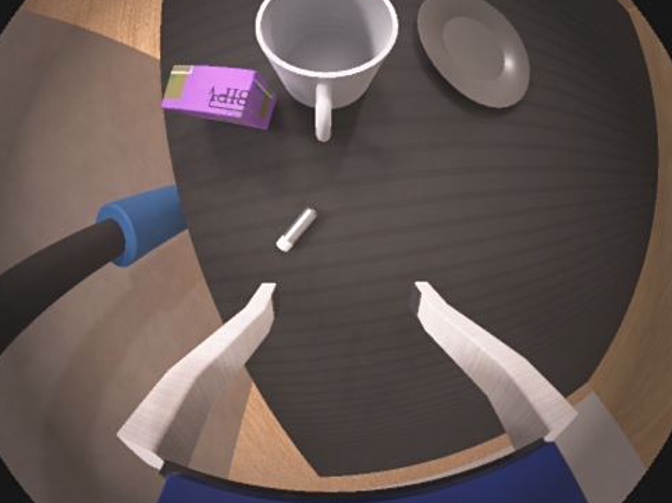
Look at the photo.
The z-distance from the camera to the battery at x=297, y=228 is 23 cm.
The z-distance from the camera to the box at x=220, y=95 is 13 cm.
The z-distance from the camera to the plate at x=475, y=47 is 17 cm.
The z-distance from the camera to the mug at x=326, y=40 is 17 cm.
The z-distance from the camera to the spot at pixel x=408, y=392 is 36 cm.
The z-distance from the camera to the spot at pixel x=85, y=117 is 27 cm.
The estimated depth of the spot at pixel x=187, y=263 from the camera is 70 cm.
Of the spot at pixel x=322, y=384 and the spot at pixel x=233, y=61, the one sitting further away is the spot at pixel x=322, y=384.
